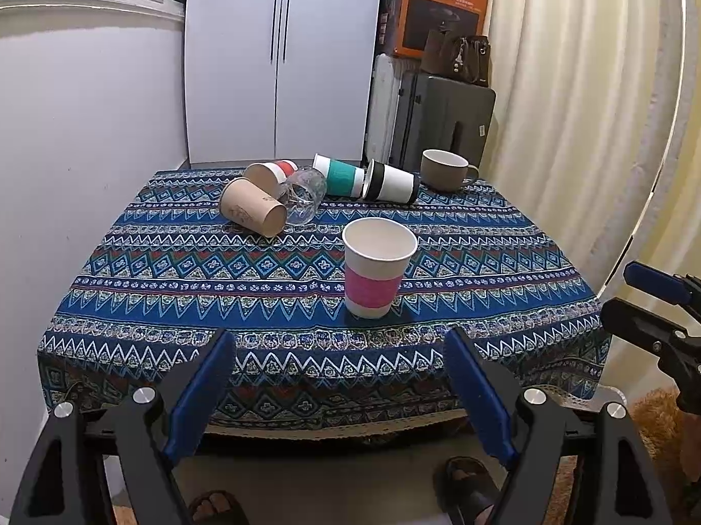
Prompt: If the robot grabbed the fallen cups when it meant to grab the upright pink cup, did it err to the left or right?
Response: Left

Prompt: Panning a tight window horizontally from the fallen cups toward the upright pink cup: is that a pan to the left or right?
Response: Right

